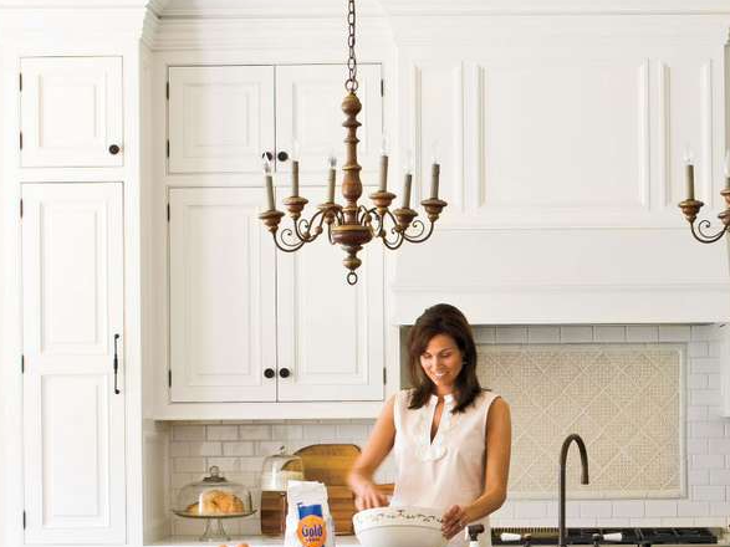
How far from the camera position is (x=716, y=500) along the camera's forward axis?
581cm

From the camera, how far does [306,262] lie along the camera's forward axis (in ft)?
18.9

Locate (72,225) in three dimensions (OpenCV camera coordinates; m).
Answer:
(-1.06, -0.17, 5.68)

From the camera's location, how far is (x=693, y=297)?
17.9 feet

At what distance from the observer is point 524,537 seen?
17.8 feet

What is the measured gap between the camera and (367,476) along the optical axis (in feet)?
15.2

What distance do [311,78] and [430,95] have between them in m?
0.47

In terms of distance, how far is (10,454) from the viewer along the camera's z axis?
18.5 feet

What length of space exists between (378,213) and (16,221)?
7.30ft

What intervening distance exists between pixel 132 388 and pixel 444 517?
1717mm

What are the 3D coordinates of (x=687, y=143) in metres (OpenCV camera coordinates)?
(1.20, -0.49, 5.54)

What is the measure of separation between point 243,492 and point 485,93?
180cm

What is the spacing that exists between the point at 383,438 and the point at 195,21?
6.48 feet

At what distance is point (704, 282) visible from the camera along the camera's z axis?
5.43 meters

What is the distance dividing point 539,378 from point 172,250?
4.98 feet

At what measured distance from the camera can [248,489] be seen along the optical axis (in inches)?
238

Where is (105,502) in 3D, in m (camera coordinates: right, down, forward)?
(-0.95, 0.85, 5.59)

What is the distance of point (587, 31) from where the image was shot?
562 centimetres
